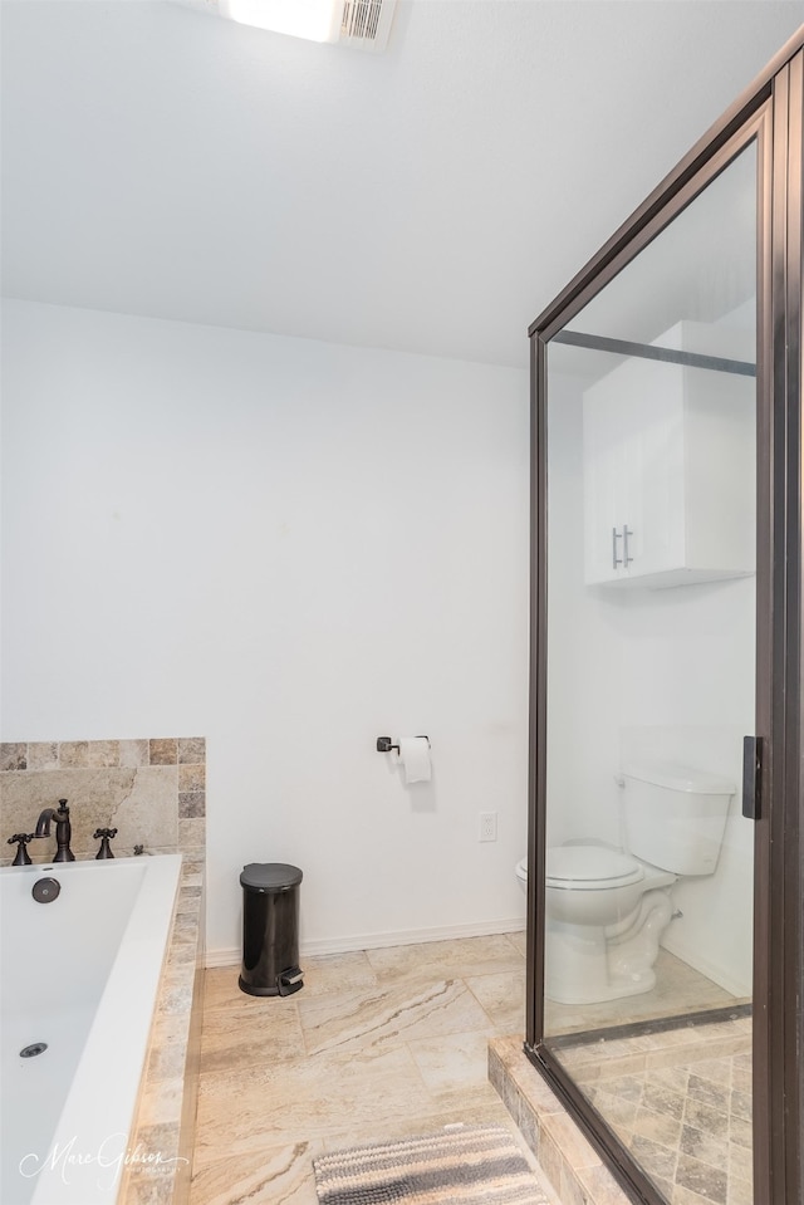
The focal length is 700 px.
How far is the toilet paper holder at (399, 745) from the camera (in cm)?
277.9
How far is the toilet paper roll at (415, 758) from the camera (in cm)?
275.0
